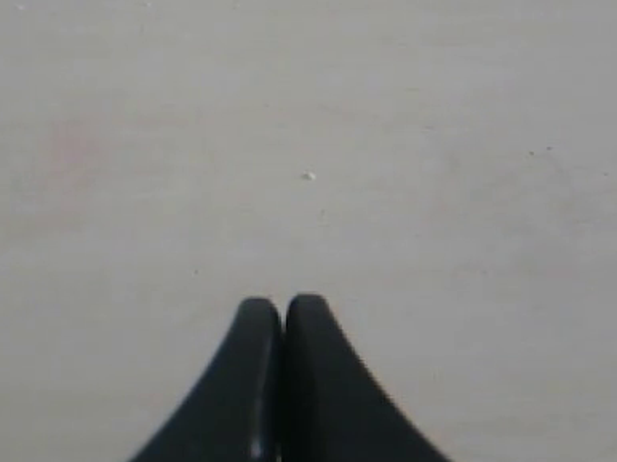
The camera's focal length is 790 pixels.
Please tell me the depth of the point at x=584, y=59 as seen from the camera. ~51.0 centimeters
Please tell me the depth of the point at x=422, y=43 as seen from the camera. ~52.6 centimeters
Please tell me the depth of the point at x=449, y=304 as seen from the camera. ~34.9 centimeters
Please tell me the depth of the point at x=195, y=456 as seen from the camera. ~7.7 centimeters
